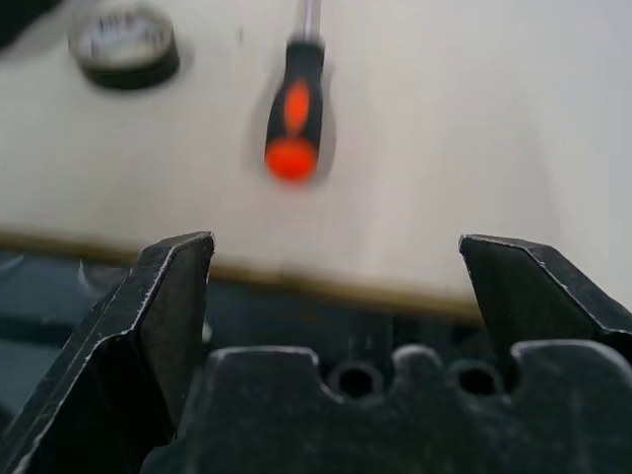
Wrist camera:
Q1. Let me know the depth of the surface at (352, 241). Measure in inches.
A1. about 7.8 inches

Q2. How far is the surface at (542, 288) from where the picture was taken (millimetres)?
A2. about 72 millimetres

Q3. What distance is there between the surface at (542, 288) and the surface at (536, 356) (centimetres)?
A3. about 2.0 centimetres

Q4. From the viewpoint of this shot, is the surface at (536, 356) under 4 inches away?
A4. yes

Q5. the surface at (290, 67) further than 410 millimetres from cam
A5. no

